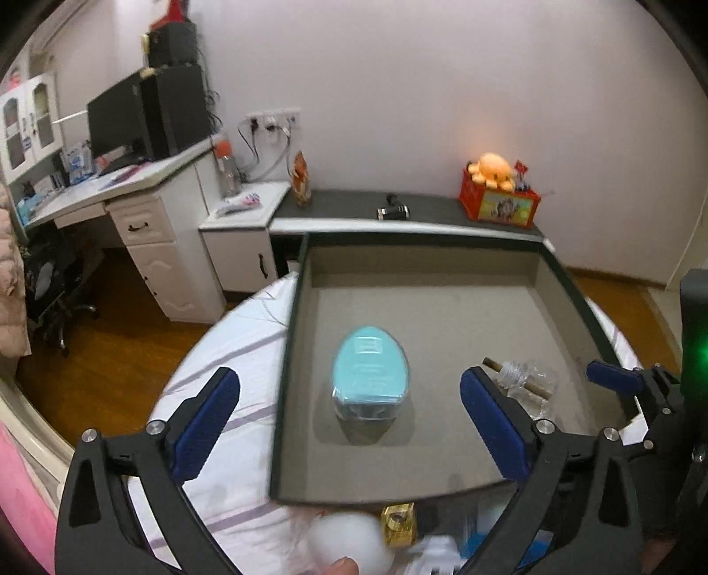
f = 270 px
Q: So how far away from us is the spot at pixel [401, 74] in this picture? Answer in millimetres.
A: 828 millimeters.
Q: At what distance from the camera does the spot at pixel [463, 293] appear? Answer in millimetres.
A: 277 millimeters.
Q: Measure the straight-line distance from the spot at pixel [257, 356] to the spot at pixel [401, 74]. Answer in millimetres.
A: 1145 millimeters.
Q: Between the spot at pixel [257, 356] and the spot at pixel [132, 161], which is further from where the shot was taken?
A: The spot at pixel [132, 161].
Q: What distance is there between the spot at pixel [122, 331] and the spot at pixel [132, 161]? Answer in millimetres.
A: 881 millimeters.
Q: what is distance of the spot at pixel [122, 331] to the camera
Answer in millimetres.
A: 1092 millimeters.
